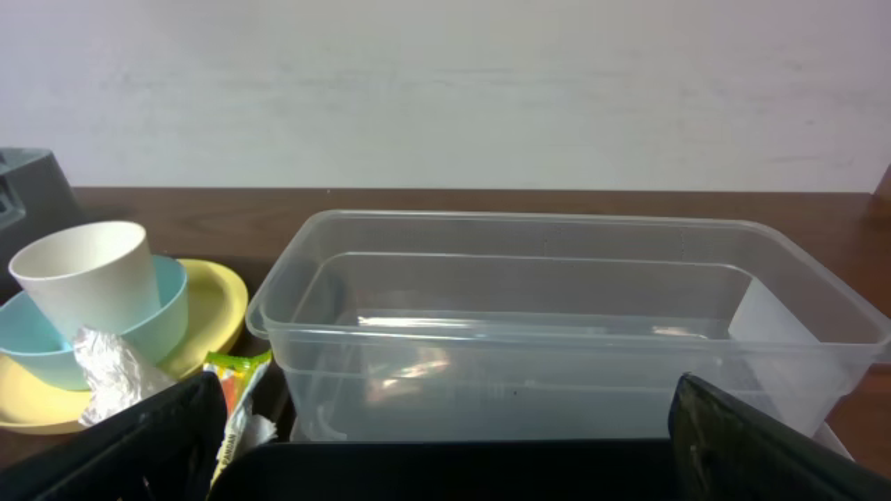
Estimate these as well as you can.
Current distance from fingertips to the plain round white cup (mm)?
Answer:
287
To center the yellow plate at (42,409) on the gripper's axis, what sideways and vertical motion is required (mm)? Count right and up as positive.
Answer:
(-260, -145)
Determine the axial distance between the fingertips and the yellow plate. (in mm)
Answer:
147
